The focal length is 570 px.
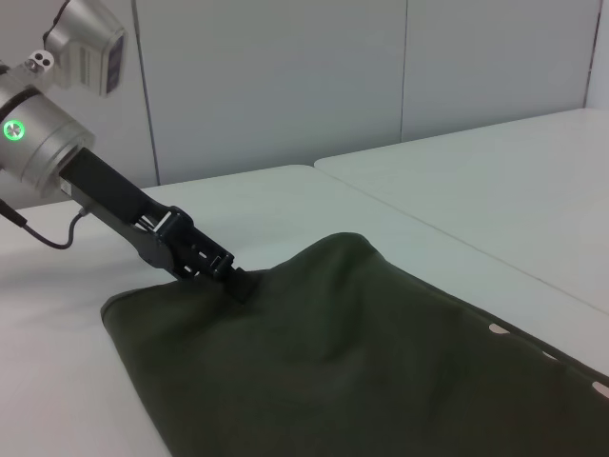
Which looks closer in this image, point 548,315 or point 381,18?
point 548,315

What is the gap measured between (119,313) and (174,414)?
5.42 inches

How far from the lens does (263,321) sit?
1.399 ft

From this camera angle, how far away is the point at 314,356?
1.272 ft

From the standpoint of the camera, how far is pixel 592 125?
0.971m

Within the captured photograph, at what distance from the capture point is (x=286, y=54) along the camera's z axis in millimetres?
785

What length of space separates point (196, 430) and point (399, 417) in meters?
0.116

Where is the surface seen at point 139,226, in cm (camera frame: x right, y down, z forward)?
(-13.5, -0.3, 45.6)

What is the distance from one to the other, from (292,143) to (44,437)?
0.576 metres

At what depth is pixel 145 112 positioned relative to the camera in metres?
0.729

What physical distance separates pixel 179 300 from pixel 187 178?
0.350 m

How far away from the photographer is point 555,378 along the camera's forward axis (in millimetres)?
363

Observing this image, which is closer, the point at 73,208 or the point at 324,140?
the point at 73,208

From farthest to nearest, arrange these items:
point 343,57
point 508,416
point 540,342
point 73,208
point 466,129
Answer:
1. point 466,129
2. point 343,57
3. point 73,208
4. point 540,342
5. point 508,416

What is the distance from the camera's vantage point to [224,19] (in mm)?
728

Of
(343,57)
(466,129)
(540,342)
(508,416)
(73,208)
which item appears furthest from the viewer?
(466,129)

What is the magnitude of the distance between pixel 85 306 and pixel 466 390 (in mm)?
307

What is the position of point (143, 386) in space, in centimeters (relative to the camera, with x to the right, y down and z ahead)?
(-10.5, 9.8, 36.4)

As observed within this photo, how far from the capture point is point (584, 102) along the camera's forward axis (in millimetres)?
1093

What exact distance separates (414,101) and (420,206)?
12.32 inches

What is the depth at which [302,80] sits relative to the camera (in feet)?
2.660

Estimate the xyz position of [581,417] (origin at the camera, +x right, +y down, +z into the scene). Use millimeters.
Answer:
(153, 106, 329)

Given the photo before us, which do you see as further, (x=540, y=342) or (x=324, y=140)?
(x=324, y=140)
